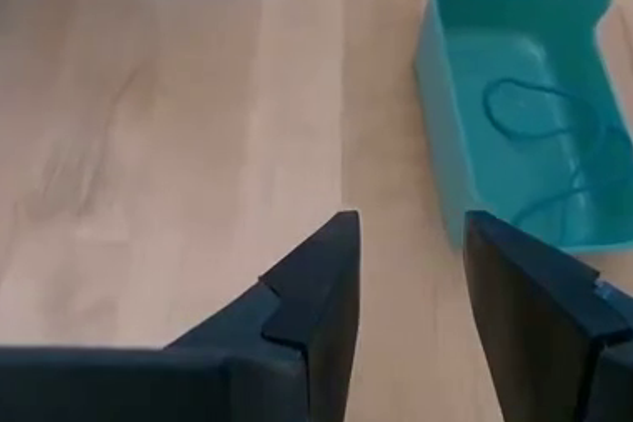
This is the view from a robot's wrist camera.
So is the teal basket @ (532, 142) left of the fingers, or right of them? Return JSON.
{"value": "right"}
Give the along-axis distance from the fingertip plane to the teal basket. Use cm. Return JSON.
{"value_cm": 18.7}
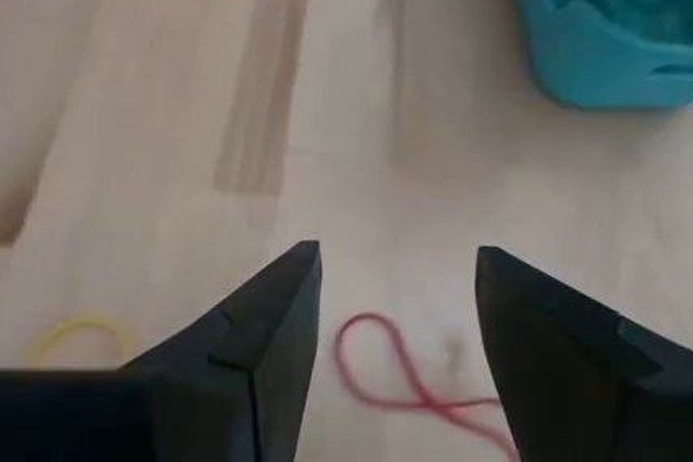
So is the teal basket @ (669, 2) left of the fingers, or right of them? Return JSON.
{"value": "right"}
Give the along-axis distance from the fingertip plane to the teal basket. Use cm. Return JSON.
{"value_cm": 18.9}
